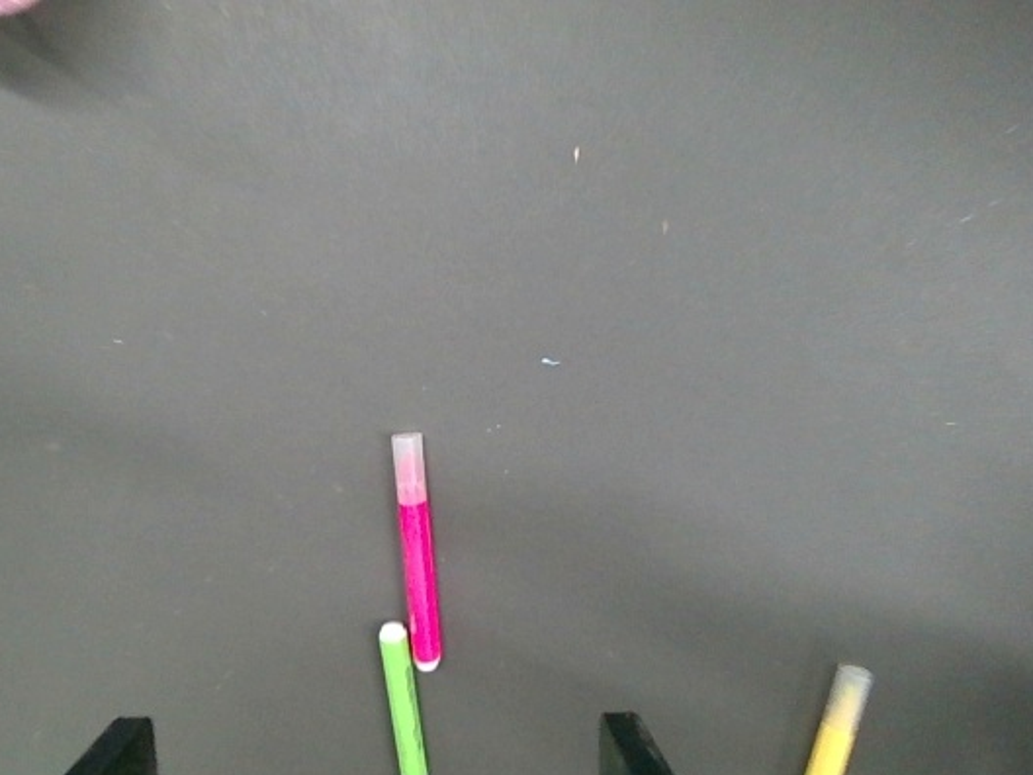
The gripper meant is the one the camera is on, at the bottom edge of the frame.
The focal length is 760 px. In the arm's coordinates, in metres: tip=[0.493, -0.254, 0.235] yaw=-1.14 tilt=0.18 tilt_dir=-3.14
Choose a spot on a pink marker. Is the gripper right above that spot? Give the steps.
Pink marker: pixel (407, 445)
Going straight down, the gripper lands at: (442, 482)
Error right in the picture ≈ -0.017 m
Error up in the picture ≈ 0.022 m
Picture right, in the arm's axes = (cos(yaw), sin(yaw)) = (cos(-1.14), sin(-1.14)) = (0.418, -0.909)
Picture up, in the arm's axes = (-sin(yaw), cos(yaw)) = (0.909, 0.418)
Move = error right × picture right + error up × picture up = -0.017 × (0.418, -0.909) + 0.022 × (0.909, 0.418) = (0.013, 0.025) m
Target = tip + move = (0.493, -0.254) + (0.013, 0.025) = (0.506, -0.229) m
Length of the move = √(0.013² + 0.025²) = 0.028 m
Lined up (within 0.02 m)? 0.028 ≥ 0.02, so no
